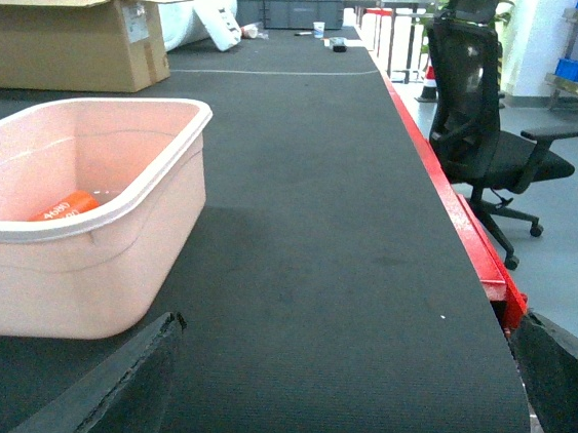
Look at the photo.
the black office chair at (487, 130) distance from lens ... 157.0 cm
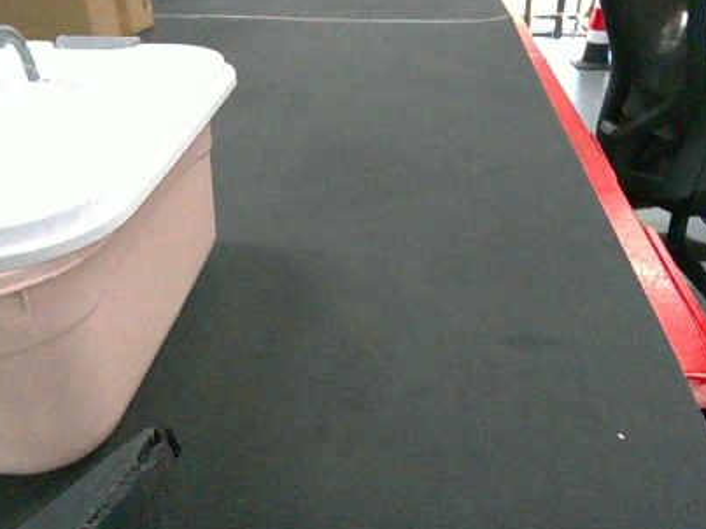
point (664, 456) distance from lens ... 38.8 cm
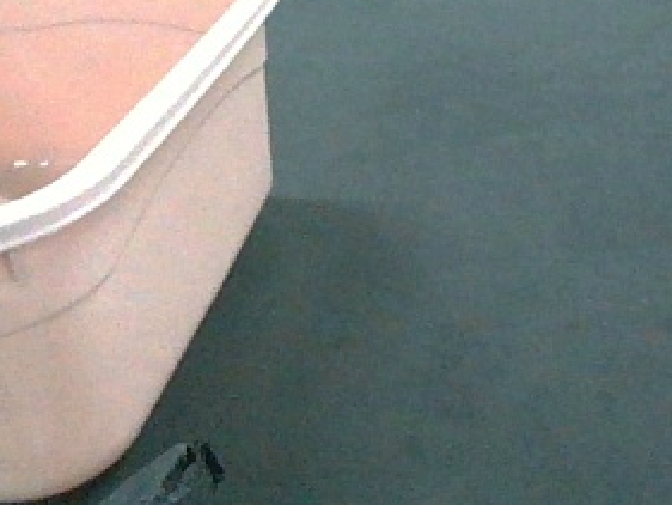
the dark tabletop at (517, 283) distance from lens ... 52.0 cm
